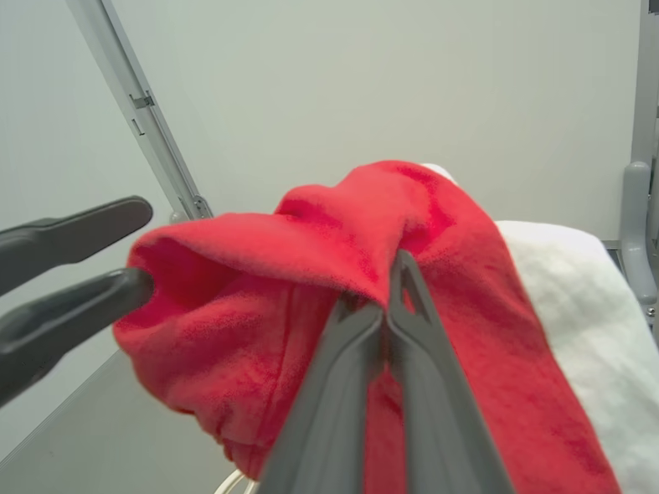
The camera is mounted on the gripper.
Operator: the camera and the surface at [120, 314] less than 5 centimeters apart? (yes/no)
Robot: No
Operator: the camera and the surface at [64, 41] less than 170 centimeters apart? (yes/no)
Robot: Yes
Operator: the camera and the surface at [12, 64] less than 200 centimeters apart? (yes/no)
Robot: Yes
